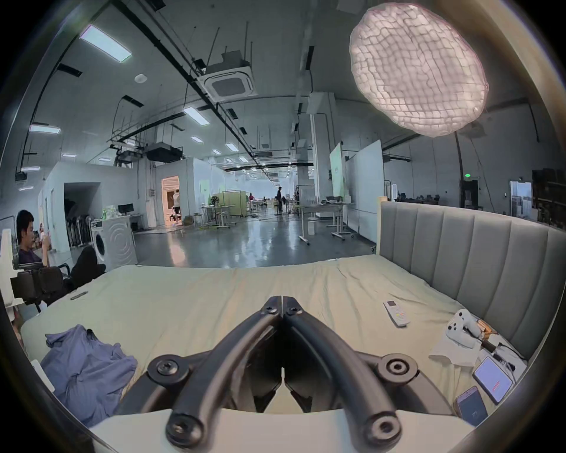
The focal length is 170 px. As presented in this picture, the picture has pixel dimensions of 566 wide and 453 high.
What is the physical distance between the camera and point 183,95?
3353mm

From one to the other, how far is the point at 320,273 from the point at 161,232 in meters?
6.113

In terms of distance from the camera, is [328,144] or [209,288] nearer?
[209,288]

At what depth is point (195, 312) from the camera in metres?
0.530

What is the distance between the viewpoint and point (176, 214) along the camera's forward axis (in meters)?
6.288

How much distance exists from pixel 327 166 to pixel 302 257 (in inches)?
163.72

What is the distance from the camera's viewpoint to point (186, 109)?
3079 mm

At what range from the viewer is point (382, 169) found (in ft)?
7.251

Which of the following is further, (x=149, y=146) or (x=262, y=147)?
(x=262, y=147)

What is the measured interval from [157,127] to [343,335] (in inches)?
332.37

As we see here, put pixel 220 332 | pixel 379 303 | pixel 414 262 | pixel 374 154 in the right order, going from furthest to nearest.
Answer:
pixel 374 154
pixel 414 262
pixel 379 303
pixel 220 332

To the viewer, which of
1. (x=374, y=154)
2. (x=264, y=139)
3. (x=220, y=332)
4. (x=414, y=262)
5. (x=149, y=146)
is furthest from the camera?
(x=264, y=139)

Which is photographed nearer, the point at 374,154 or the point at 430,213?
the point at 430,213

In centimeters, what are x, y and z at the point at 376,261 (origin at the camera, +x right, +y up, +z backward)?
(55.7, -20.7, -88.5)

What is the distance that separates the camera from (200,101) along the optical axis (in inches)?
139.81

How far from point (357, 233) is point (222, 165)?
6.508 metres

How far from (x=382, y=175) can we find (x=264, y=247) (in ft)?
7.959

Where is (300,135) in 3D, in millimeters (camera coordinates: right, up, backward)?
(758, 3950, -6520)

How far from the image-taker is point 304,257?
2.502 meters

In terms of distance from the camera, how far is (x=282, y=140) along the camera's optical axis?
23.773ft

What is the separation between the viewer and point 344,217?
426.3 cm

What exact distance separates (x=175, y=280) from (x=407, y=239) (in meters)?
1.262

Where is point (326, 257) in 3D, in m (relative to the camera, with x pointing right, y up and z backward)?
(0.644, -0.452, -2.434)
